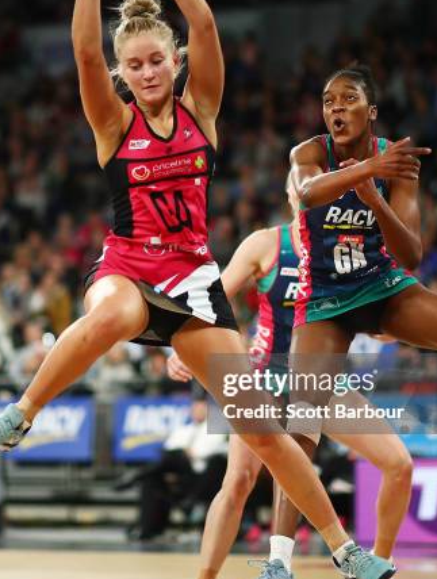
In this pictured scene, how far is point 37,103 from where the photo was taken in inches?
884

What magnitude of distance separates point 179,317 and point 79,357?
0.50 metres

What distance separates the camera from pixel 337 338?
21.6 ft

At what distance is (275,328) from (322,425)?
45.7 inches

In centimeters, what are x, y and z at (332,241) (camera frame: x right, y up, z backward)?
(52, 22, -665)

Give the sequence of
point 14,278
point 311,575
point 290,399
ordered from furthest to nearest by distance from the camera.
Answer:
point 14,278 → point 311,575 → point 290,399

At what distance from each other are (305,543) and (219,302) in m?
7.28

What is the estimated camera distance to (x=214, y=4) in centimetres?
2287

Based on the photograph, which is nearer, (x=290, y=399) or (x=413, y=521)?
(x=290, y=399)

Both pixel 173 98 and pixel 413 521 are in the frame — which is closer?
pixel 173 98

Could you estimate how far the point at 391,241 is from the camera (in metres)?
6.14

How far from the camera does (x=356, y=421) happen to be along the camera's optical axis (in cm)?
675

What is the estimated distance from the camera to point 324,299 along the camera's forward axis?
261 inches

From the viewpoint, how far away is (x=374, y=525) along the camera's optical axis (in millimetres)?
12372

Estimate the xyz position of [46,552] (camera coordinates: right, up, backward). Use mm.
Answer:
(-1388, -2125, -11757)

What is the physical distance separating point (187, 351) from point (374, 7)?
15988 mm

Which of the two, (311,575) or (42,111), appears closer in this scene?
(311,575)

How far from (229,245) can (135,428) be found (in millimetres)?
2928

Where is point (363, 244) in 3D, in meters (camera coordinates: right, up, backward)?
(0.66, 0.21, -6.60)

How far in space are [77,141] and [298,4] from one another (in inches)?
156

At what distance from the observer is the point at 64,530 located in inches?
591

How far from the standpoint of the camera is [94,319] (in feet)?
17.7

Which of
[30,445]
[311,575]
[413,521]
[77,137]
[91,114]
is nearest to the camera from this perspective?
[91,114]
